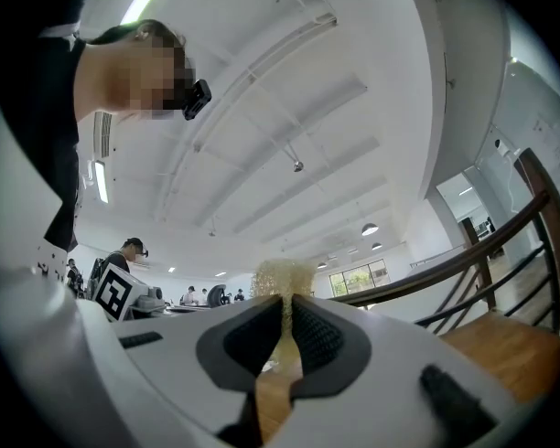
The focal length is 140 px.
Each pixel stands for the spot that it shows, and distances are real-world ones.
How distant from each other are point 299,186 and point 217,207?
2503 millimetres

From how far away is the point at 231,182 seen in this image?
3444 mm

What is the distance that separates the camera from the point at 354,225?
596.3 centimetres

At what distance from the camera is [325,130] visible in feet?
8.233

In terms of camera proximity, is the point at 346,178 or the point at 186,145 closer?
the point at 186,145

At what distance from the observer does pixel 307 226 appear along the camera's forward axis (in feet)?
18.840

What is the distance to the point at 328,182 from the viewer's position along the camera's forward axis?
3.871 metres

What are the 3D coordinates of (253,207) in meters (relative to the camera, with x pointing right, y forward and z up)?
(-0.879, 4.593, 0.571)

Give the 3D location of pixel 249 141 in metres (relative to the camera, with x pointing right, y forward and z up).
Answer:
(-0.638, 2.563, 1.692)

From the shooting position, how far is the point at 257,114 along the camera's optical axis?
2083 millimetres

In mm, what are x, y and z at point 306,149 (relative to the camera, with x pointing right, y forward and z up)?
(607, 2927, 1728)

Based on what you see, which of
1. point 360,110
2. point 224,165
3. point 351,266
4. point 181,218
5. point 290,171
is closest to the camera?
point 360,110

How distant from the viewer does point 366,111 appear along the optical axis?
2065mm

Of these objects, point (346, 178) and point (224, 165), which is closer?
point (224, 165)

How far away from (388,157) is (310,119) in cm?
222.5

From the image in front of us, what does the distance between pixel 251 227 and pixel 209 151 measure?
3371 millimetres

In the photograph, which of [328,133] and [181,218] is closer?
[328,133]

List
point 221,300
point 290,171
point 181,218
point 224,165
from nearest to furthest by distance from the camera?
point 221,300
point 224,165
point 290,171
point 181,218

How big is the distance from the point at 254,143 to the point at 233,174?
0.972 m

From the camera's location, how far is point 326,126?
243.8 cm

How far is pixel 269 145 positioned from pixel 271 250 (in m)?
5.179

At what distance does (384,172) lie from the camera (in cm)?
358.2

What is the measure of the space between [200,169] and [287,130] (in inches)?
83.25
